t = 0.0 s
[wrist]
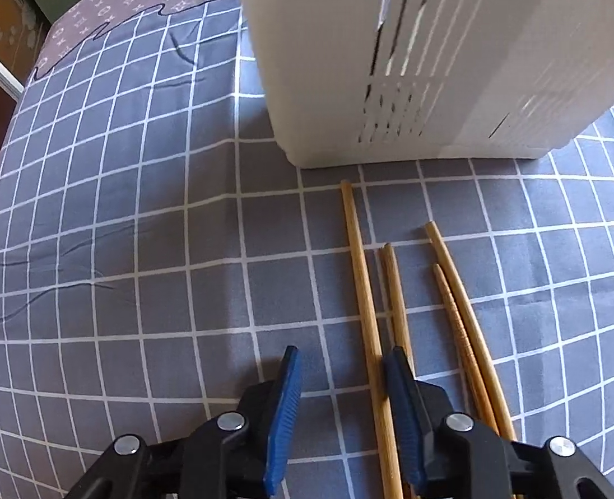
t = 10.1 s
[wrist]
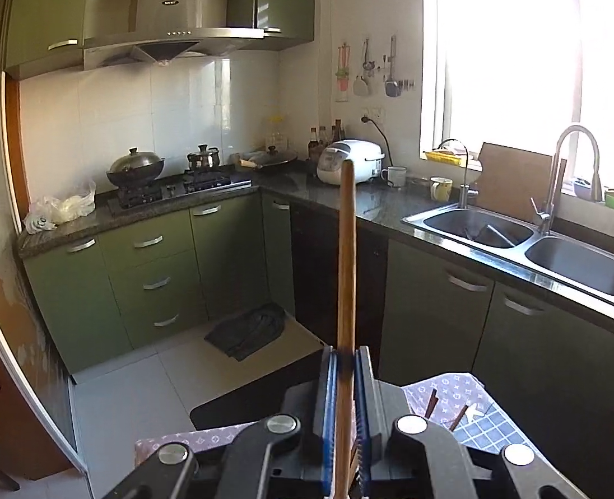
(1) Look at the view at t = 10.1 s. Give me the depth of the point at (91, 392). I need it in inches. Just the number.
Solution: 55.7
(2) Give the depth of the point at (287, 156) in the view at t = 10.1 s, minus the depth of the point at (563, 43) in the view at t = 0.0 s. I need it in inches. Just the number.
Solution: 75.7
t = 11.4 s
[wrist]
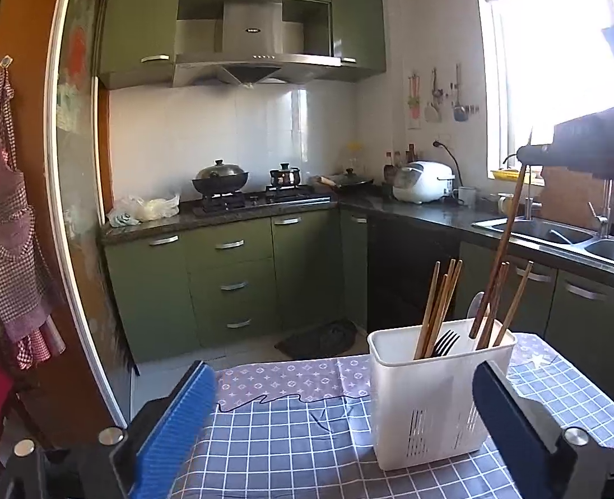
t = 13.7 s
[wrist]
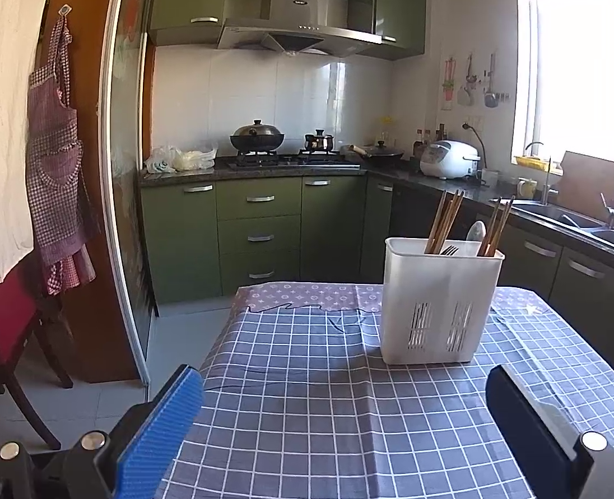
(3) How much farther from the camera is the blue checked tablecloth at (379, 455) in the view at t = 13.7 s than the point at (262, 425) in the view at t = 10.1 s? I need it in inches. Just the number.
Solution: 8.2
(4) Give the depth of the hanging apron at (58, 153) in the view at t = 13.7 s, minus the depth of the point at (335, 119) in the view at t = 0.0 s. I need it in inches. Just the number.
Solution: 31.4
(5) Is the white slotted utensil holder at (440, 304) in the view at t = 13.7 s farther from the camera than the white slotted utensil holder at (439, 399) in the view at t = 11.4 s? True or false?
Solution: True.
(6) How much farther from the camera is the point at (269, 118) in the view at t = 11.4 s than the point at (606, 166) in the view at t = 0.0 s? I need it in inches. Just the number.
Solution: 81.2
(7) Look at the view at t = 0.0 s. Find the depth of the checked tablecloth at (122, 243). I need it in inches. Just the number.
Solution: 5.7
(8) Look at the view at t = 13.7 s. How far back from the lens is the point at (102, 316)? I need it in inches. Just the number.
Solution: 47.3
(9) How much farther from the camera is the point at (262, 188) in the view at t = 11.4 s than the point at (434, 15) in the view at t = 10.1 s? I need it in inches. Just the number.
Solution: 37.1
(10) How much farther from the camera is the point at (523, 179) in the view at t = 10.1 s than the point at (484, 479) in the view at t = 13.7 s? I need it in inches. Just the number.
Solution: 35.2
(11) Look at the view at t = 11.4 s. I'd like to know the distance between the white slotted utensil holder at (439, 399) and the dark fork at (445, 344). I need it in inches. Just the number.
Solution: 2.3
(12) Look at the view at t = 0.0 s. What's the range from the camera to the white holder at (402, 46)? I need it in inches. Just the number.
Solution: 2.9
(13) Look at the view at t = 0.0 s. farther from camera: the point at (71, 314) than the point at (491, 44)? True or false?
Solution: True.
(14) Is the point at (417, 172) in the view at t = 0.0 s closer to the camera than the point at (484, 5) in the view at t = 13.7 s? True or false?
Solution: True.
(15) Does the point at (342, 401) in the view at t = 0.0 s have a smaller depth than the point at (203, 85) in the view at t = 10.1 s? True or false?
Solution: True.
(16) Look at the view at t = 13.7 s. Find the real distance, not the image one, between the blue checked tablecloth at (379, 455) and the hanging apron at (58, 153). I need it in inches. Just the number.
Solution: 48.3
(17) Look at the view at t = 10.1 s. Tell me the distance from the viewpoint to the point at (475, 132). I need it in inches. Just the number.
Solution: 55.6
